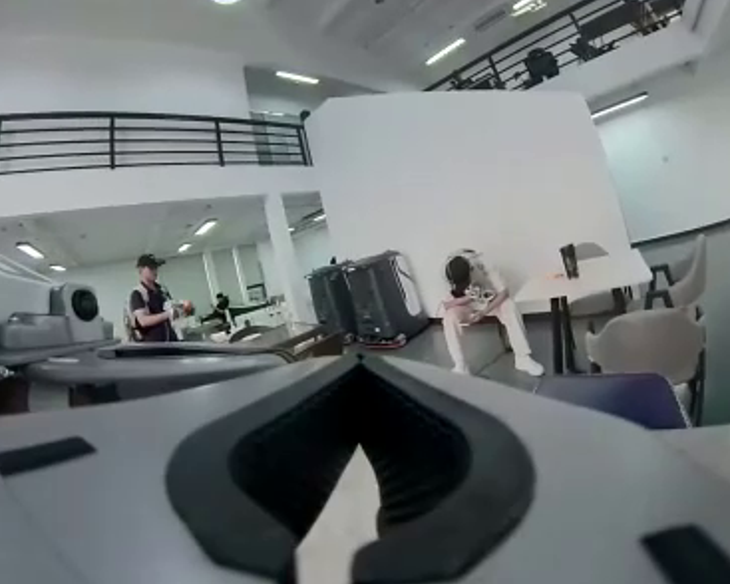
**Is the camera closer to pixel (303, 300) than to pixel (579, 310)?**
No.

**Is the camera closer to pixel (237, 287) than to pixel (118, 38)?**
No.

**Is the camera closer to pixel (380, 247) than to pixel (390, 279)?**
No.

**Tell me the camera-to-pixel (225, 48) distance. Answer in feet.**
12.4 feet.

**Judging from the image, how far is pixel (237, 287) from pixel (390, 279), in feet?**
21.3 feet.

